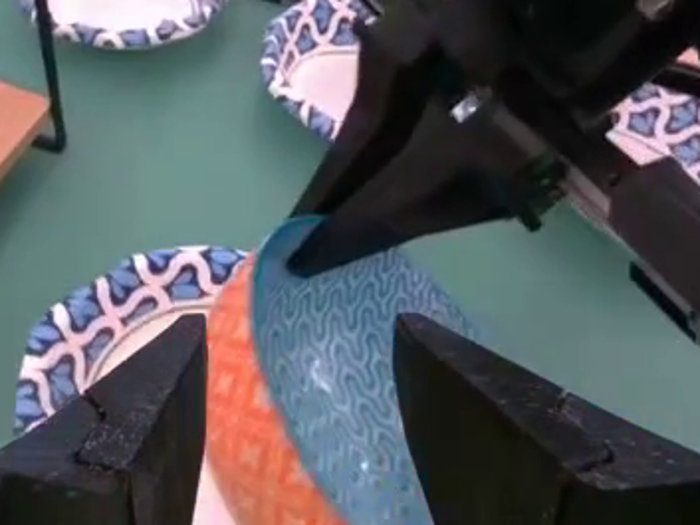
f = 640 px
How far back is point (147, 220) relative to point (38, 417), as seen by the camera? -> That's about 13.5 centimeters.
How far back is point (90, 90) relative to point (589, 411), as seen by the camera? -> That's about 39.8 centimeters.
How far back is point (110, 312) relative to point (546, 42), as seen by the camera? -> That's about 14.9 centimeters.
How far apart, point to point, are point (589, 411) and point (90, 90)? -> It's about 48.4 centimeters.
How far do you reckon point (147, 220) is from point (546, 42)? -> I'd say 30.4 centimeters.
What distance separates point (601, 185) from the camera? -> About 18.1 centimeters from the camera.
I'm wondering how far point (110, 312) is from point (38, 417). -> Around 7.0 centimeters, point to point.
